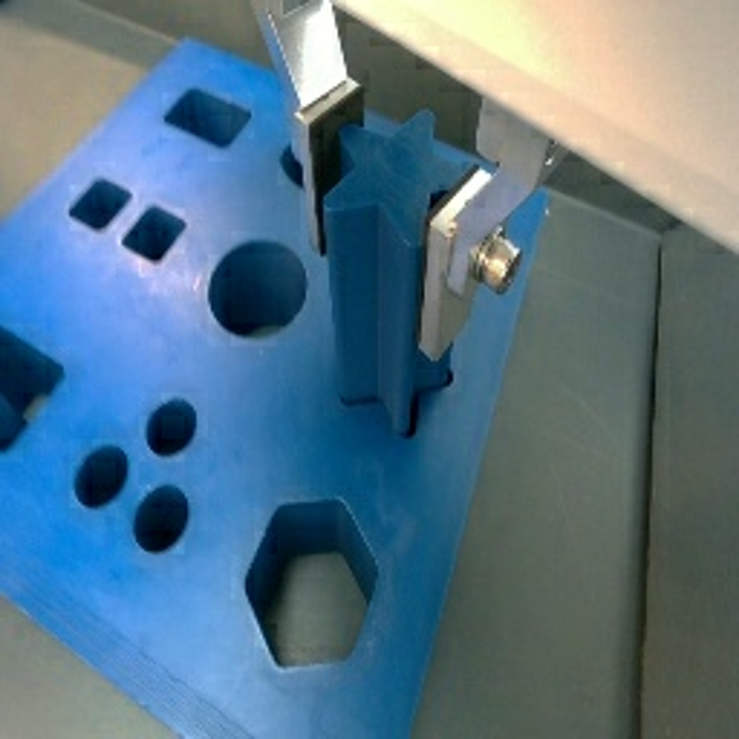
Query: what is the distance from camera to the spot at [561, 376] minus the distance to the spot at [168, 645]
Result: The spot at [561, 376] is 11.2 centimeters farther back.
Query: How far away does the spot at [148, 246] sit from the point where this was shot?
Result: Maybe 23.1 centimeters.
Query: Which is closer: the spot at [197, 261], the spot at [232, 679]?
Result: The closer one is the spot at [232, 679].
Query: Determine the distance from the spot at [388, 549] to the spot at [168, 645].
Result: Somewhere around 7.6 centimeters.
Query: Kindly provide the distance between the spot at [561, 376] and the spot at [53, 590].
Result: They're about 24.6 centimeters apart.
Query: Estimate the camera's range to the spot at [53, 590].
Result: About 14.7 centimeters from the camera.
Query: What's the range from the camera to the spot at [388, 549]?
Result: I'd say 16.1 centimeters.
